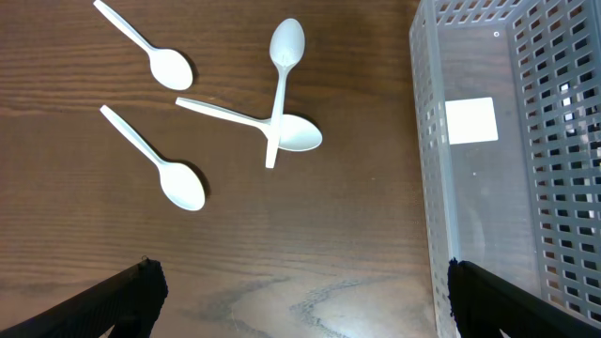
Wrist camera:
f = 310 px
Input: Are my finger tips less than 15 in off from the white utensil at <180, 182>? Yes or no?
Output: yes
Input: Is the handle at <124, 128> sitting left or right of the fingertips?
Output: left
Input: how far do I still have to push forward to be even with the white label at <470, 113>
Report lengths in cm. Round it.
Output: About 24 cm.
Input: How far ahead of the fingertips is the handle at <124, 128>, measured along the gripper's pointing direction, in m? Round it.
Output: About 0.25 m, forward only.
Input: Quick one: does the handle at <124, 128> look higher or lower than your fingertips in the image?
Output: In the image, the handle at <124, 128> appears higher than the fingertips.
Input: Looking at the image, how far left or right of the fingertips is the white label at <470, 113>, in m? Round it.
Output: My estimate is 0.17 m right.
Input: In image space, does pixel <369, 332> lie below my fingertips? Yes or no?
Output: Yes.
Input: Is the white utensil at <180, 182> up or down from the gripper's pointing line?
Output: You'd move down.
